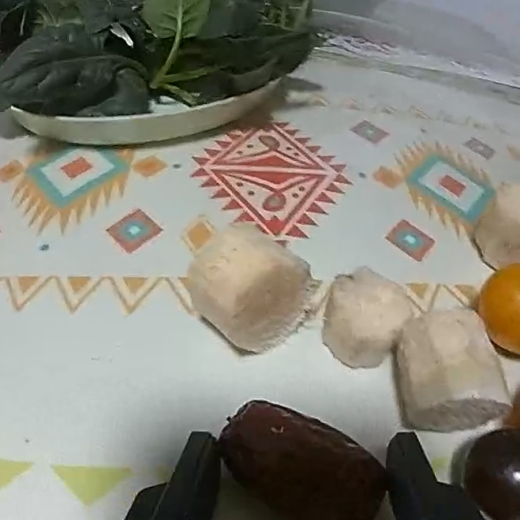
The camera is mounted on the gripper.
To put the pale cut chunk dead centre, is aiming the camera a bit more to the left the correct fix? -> no
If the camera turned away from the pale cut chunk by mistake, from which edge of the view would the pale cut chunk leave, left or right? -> right
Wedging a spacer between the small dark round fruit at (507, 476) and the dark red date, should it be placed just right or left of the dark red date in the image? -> right
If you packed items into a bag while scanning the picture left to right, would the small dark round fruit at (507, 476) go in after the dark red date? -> yes
